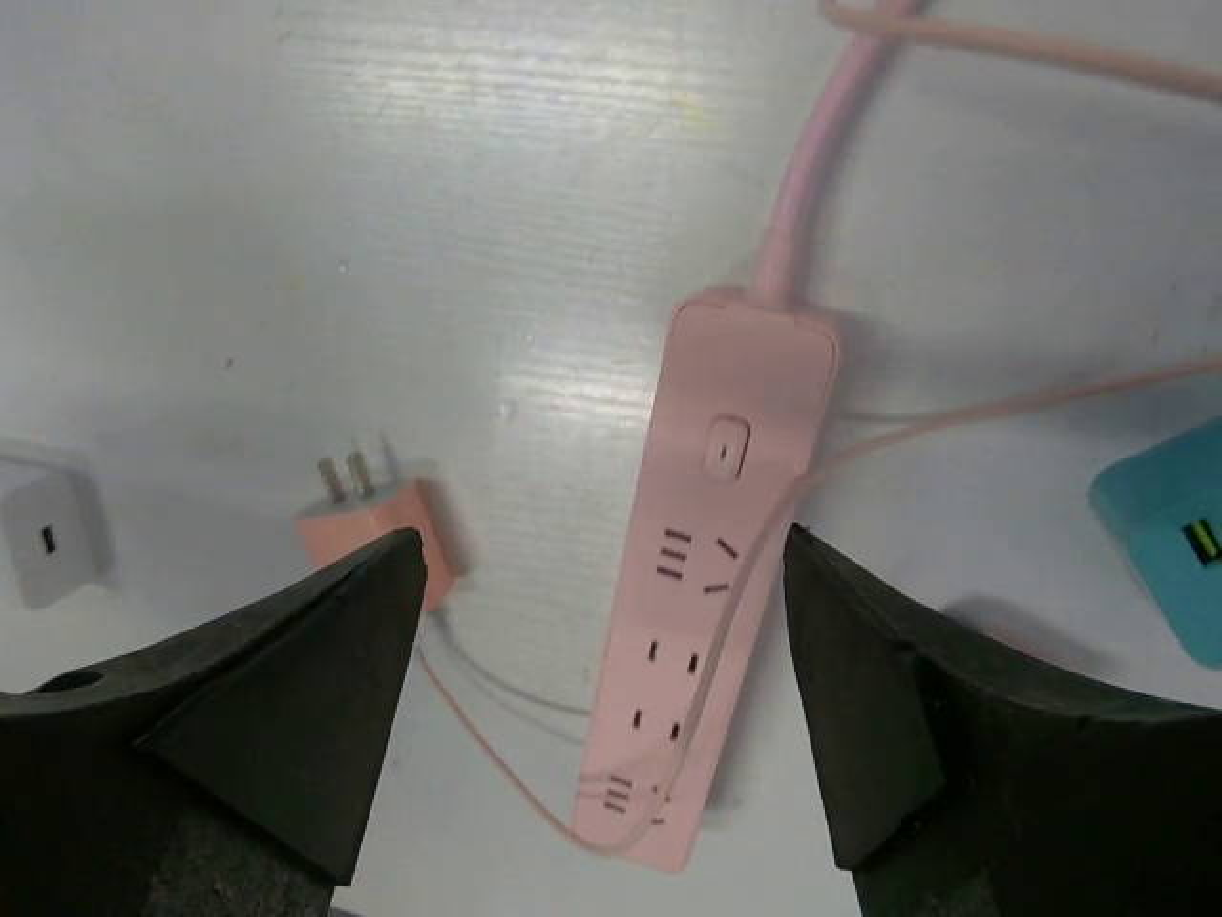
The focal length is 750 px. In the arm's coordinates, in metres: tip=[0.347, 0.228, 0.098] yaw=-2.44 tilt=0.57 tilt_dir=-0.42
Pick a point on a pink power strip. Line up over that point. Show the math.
Pink power strip: at (745, 386)
Spot straight below the gripper: (670, 442)
Gap right in the picture ≈ 0.020 m
Gap up in the picture ≈ 0.017 m
Picture right, in the arm's axes = (cos(yaw), sin(yaw)) = (cos(-2.44), sin(-2.44)) = (-0.764, -0.645)
Picture up, in the arm's axes = (-sin(yaw), cos(yaw)) = (0.645, -0.764)
Move = gap right * picture right + gap up * picture up = 0.020 * (-0.764, -0.645) + 0.017 * (0.645, -0.764) = (-0.004, -0.026) m
Goal = tip + move = (0.347, 0.228) + (-0.004, -0.026) = (0.343, 0.202) m
Length of the move = sqrt((-0.004)^2 + (-0.026)^2) = 0.026 m
Lined up already (within 0.02 m)? 0.026 >= 0.02, so no
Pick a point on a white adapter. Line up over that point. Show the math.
White adapter: at (48, 562)
Spot straight below the gripper: (670, 442)
Gap right in the picture ≈ -0.264 m
Gap up in the picture ≈ -0.080 m
Picture right, in the arm's axes = (cos(yaw), sin(yaw)) = (cos(-2.44), sin(-2.44)) = (-0.764, -0.645)
Picture up, in the arm's axes = (-sin(yaw), cos(yaw)) = (0.645, -0.764)
Move = gap right * picture right + gap up * picture up = -0.264 * (-0.764, -0.645) + (-0.080) * (0.645, -0.764) = (0.150, 0.231) m
Goal = tip + move = (0.347, 0.228) + (0.150, 0.231) = (0.497, 0.459) m
Length of the move = sqrt(0.150^2 + 0.231^2) = 0.275 m
Lined up already (within 0.02 m)? 0.275 >= 0.02, so no
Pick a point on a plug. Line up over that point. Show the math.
Plug: at (340, 524)
Spot straight below the gripper: (670, 442)
Gap right in the picture ≈ -0.111 m
Gap up in the picture ≈ -0.038 m
Picture right, in the arm's axes = (cos(yaw), sin(yaw)) = (cos(-2.44), sin(-2.44)) = (-0.764, -0.645)
Picture up, in the arm's axes = (-sin(yaw), cos(yaw)) = (0.645, -0.764)
Move = gap right * picture right + gap up * picture up = -0.111 * (-0.764, -0.645) + (-0.038) * (0.645, -0.764) = (0.060, 0.101) m
Goal = tip + move = (0.347, 0.228) + (0.060, 0.101) = (0.407, 0.329) m
Length of the move = sqrt(0.060^2 + 0.101^2) = 0.117 m
Lined up already (within 0.02 m)? 0.117 >= 0.02, so no
